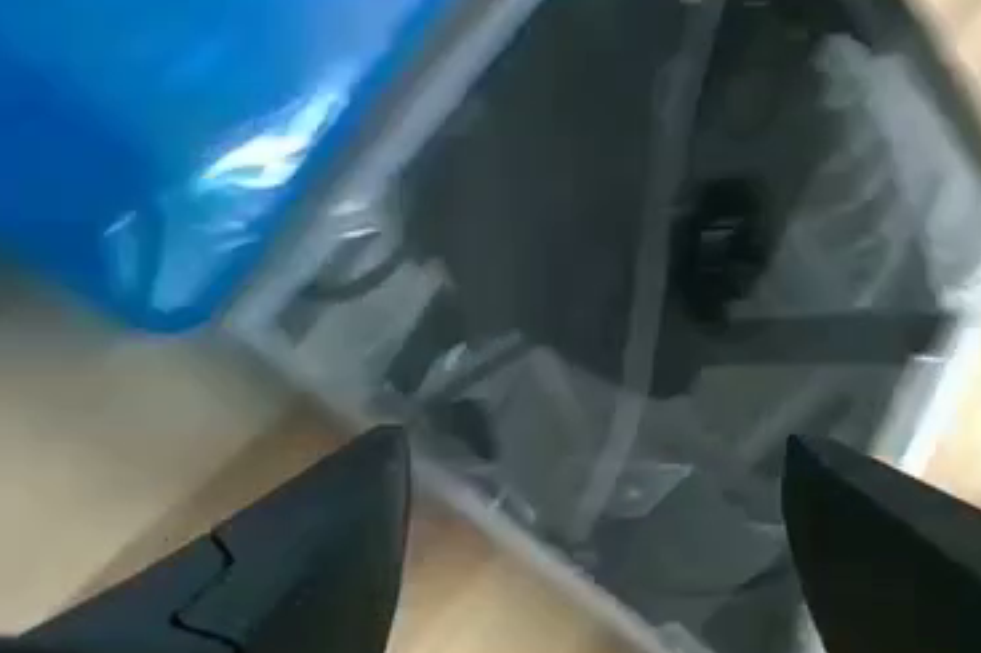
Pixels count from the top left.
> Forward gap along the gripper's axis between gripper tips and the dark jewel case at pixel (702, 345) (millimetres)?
approx. 53 millimetres
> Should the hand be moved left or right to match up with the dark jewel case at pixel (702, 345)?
right
